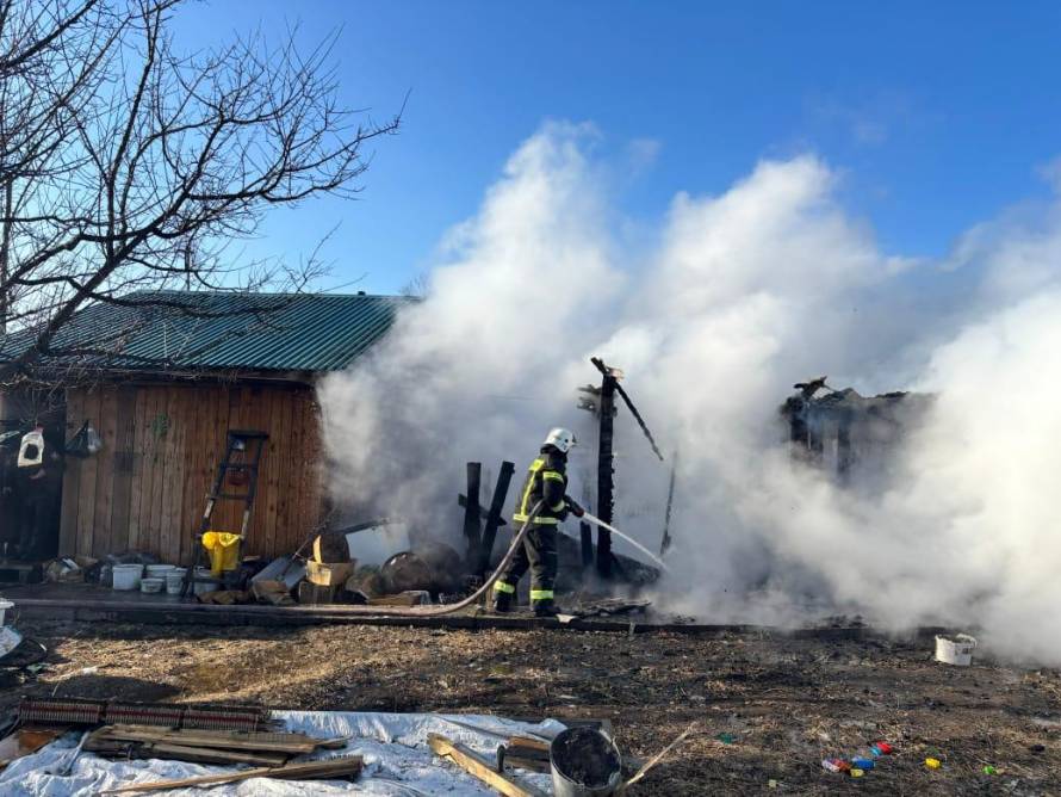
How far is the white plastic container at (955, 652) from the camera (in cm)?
680.9
